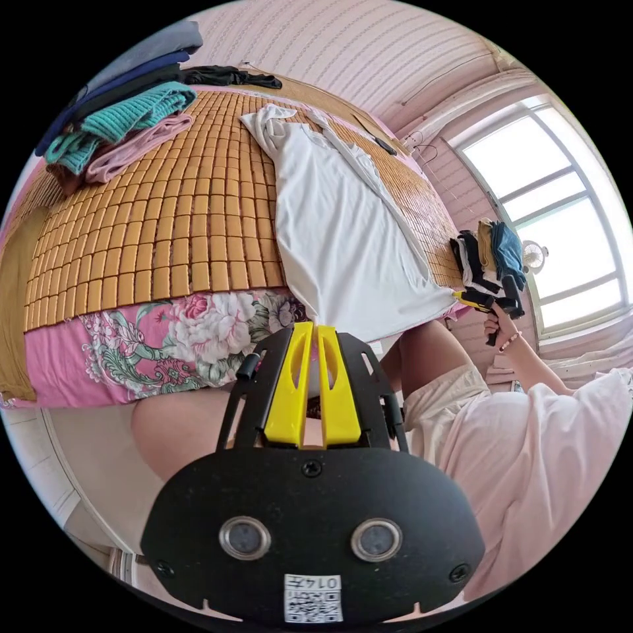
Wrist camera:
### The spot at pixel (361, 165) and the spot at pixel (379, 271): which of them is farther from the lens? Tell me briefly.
Farther: the spot at pixel (361, 165)

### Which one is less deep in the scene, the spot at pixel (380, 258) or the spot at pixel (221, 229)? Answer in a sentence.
The closer one is the spot at pixel (221, 229).

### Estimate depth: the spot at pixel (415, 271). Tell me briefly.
About 422 mm.

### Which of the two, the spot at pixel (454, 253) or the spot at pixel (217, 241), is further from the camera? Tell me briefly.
Probably the spot at pixel (454, 253).

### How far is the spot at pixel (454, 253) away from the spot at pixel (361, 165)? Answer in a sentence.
I'd say 590 mm.

